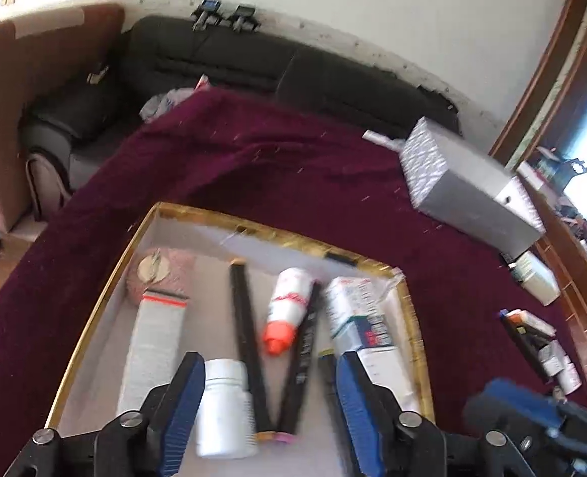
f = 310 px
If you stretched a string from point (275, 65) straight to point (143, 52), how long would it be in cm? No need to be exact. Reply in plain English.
Approximately 63 centimetres.

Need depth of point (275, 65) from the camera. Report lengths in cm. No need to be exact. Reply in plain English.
Approximately 125 centimetres.

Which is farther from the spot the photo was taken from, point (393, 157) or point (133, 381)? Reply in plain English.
Farther: point (393, 157)

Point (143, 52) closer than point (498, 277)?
Nope

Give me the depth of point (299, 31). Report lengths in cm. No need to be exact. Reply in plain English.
134 centimetres, roughly.

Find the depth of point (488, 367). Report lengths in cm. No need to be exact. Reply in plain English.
It's 29 centimetres away.

